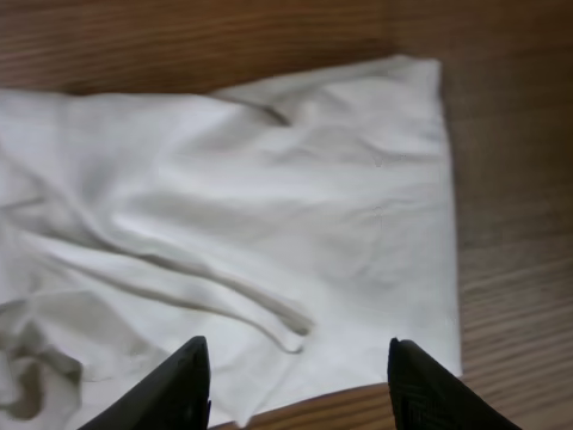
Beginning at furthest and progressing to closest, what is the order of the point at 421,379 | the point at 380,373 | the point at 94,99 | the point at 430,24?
the point at 380,373, the point at 430,24, the point at 94,99, the point at 421,379

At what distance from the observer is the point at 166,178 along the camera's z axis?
155 mm

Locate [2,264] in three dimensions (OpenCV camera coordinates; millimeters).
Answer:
(-125, 22, 178)

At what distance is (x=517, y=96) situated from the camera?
19.4 cm

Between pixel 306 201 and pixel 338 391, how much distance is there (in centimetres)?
12.5

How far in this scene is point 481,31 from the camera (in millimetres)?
184

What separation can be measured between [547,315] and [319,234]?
0.557 feet

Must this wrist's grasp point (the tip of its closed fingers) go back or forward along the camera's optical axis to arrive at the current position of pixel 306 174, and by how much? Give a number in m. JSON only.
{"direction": "forward", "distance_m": 0.063}

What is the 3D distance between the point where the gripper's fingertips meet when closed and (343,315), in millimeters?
87

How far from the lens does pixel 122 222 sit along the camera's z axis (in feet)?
0.519

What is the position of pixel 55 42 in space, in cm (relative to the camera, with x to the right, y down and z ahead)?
(-9.5, -7.1, 16.4)

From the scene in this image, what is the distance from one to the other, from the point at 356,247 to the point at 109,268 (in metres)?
0.105

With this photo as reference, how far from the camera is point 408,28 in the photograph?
0.180m

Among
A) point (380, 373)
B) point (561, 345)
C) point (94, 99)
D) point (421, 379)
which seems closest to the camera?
point (421, 379)

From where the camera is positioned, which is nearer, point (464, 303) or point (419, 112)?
point (419, 112)

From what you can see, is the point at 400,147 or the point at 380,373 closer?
the point at 400,147

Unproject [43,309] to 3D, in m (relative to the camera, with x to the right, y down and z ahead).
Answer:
(-0.105, 0.041, 0.173)

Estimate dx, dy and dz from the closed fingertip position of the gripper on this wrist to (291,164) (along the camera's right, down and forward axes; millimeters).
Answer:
(-3, -55, 62)

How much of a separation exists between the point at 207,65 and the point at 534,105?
0.551 ft

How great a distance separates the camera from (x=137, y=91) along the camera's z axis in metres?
0.172

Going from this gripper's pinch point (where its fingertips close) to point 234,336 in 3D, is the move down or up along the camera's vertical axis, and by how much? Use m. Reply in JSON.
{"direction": "down", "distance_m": 0.020}

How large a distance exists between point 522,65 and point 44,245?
241mm

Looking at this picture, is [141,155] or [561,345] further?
[561,345]

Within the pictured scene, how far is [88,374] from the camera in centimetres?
17.5

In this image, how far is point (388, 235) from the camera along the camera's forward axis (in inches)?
6.64

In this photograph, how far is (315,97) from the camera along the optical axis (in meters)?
0.159

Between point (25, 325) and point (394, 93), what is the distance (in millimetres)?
188
